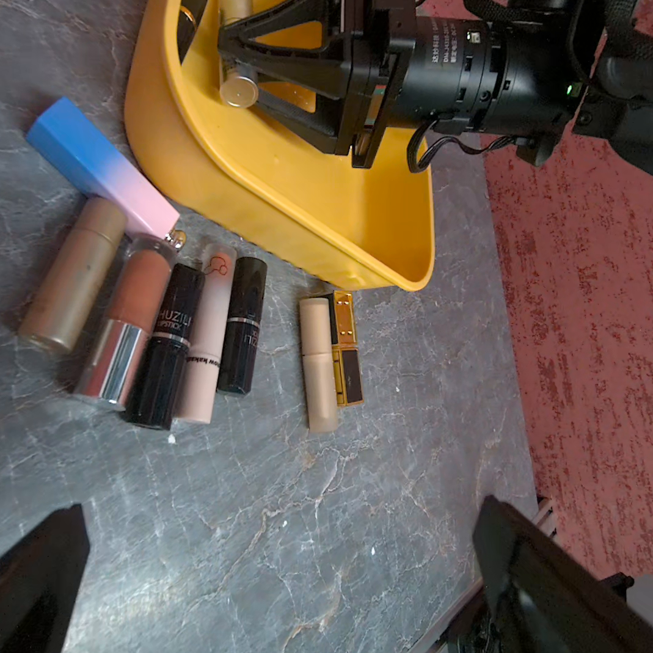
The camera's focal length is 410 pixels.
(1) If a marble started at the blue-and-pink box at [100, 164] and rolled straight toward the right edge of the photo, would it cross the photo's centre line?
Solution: yes
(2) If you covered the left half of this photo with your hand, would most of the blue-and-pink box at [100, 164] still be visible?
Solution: no
